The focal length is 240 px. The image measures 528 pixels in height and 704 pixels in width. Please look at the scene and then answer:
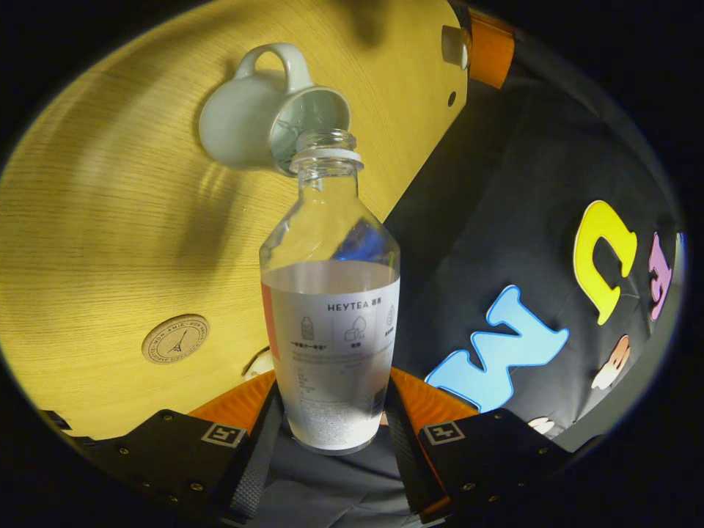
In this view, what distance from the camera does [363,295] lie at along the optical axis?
7.6 centimetres

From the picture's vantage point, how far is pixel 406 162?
16.85 inches

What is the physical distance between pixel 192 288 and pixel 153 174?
0.480ft

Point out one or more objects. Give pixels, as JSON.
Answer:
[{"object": "open teapot", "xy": [268, 114]}, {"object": "water bottle", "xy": [330, 306]}]

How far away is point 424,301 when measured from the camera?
0.503 metres

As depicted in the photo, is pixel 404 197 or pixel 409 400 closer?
pixel 409 400

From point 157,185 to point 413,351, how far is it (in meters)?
0.573

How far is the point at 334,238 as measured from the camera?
0.078 meters

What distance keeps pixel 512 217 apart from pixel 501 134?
0.262 meters

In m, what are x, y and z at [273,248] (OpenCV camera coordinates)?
(-0.028, -0.006, 0.079)

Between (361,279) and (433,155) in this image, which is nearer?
(361,279)

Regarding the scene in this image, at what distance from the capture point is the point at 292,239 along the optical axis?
79 millimetres

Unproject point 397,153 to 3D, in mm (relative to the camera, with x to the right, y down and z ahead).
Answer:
(88, -229, 380)

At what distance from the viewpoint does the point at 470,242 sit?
472 mm

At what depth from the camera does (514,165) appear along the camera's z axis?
424 mm

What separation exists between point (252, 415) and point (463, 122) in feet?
2.352

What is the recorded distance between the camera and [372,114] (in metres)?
0.254

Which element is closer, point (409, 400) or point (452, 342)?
point (409, 400)
